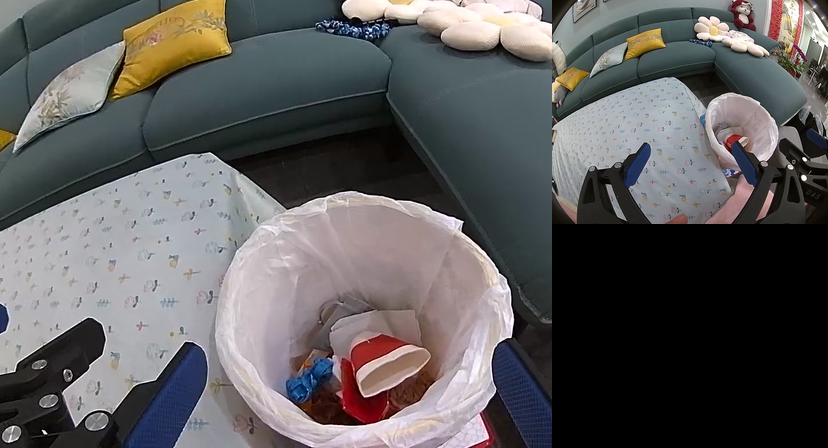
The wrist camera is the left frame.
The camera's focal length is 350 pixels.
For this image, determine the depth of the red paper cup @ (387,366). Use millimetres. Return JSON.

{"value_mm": 343}

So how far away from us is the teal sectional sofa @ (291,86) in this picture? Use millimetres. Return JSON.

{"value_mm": 883}

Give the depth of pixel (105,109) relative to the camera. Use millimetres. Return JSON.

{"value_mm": 999}

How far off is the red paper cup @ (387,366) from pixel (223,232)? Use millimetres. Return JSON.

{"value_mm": 241}

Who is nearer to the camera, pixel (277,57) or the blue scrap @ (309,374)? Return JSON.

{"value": "blue scrap @ (309,374)"}

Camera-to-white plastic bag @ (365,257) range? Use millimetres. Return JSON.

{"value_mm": 412}

